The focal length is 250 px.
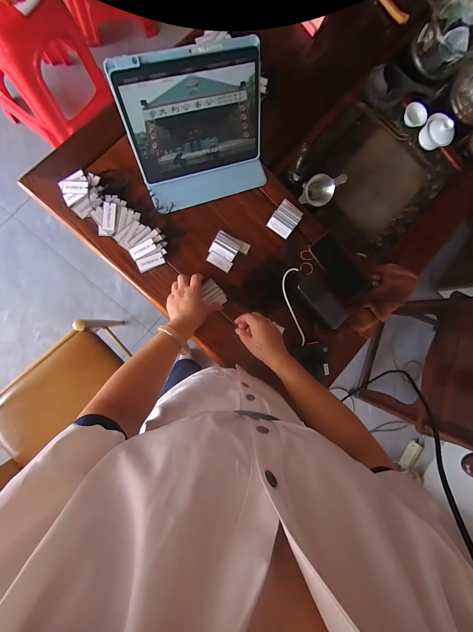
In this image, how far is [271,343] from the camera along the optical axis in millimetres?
454

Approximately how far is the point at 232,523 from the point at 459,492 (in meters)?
1.544

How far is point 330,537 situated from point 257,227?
0.551 metres

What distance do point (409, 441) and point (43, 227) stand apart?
7.738 ft

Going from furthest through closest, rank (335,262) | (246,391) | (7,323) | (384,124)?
(7,323)
(384,124)
(335,262)
(246,391)

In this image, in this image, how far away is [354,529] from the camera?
181 millimetres

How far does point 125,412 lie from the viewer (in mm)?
335

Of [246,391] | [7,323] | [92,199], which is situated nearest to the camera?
[246,391]

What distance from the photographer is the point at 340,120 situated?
68.2cm

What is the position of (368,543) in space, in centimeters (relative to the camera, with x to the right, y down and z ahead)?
(9.3, 16.1, 17.3)

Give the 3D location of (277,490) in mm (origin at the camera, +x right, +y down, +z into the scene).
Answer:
(32, 135, 190)

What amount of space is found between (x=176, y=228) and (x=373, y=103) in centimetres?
66.2

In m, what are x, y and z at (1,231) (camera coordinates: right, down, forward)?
(-1.235, -0.441, 1.291)

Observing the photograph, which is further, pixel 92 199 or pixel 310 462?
pixel 92 199

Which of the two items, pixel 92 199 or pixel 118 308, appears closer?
pixel 92 199

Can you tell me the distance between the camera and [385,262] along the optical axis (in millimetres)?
665

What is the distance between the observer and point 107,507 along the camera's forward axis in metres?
0.176

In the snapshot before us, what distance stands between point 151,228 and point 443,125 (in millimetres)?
822

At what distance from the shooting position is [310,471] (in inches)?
8.43

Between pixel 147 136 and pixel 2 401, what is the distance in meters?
0.874

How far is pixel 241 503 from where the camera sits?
17.9cm

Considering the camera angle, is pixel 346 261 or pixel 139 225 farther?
pixel 346 261

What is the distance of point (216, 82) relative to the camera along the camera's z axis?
46.0 cm
